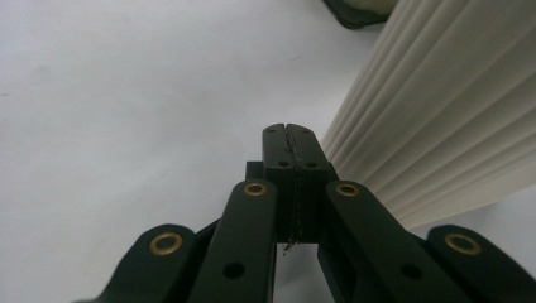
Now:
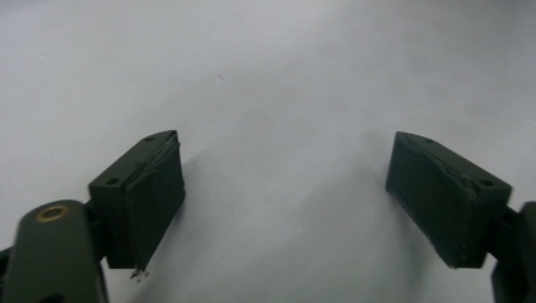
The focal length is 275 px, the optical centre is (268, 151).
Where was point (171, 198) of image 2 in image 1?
on the gripper
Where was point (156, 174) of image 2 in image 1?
on the gripper
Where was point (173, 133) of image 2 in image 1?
on the gripper
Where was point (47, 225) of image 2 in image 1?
on the gripper
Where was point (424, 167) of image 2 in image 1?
on the gripper
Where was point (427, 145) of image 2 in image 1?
on the gripper
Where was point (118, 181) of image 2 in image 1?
on the gripper
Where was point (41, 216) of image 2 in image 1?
on the gripper
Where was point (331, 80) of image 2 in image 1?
out of view
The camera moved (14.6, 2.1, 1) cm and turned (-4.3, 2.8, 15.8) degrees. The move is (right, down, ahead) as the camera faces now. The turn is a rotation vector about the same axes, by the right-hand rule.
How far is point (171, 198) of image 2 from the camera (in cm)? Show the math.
Match in image 1: it moves with the camera, so can't triangulate
Depth ~ 8.7 cm
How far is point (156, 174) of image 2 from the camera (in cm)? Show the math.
Match in image 1: it moves with the camera, so can't triangulate
Depth ~ 7.6 cm
